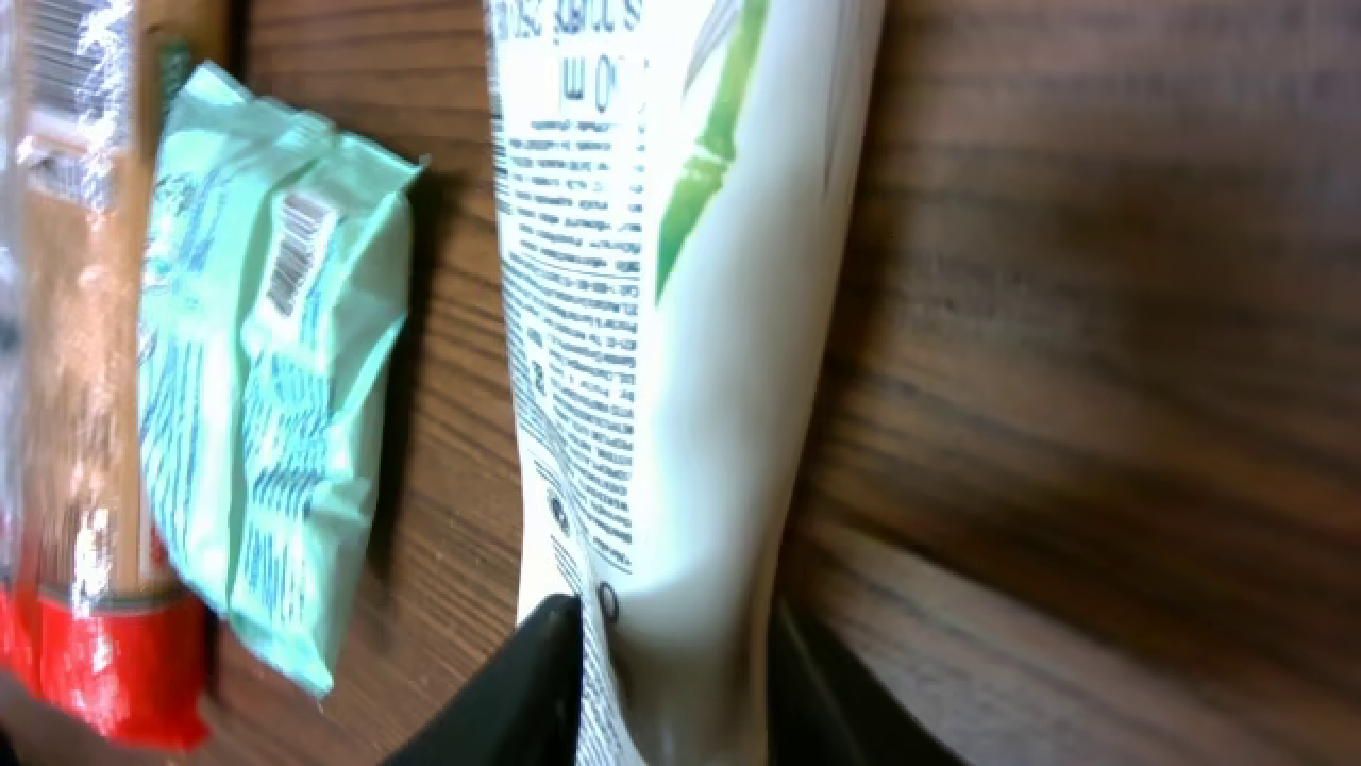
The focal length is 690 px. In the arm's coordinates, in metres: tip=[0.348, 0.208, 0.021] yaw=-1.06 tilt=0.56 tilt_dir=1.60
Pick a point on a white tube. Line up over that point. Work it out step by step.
White tube: pixel (683, 105)
Spot straight below the gripper: (672, 633)
Offset right in the picture ≈ 0.003 m
Offset up in the picture ≈ 0.067 m
Picture right, in the arm's axes = (cos(yaw), sin(yaw)) = (cos(-1.06), sin(-1.06)) = (0.489, -0.872)
Picture up, in the arm's axes = (-sin(yaw), cos(yaw)) = (0.872, 0.489)
Move = offset right * picture right + offset up * picture up = 0.003 * (0.489, -0.872) + 0.067 * (0.872, 0.489) = (0.060, 0.030) m
Target = tip + move = (0.348, 0.208) + (0.060, 0.030) = (0.408, 0.238) m
Distance to move = sqrt(0.060^2 + 0.030^2) = 0.067 m
Already lined up (within 0.02 m)? 0.067 >= 0.02, so no
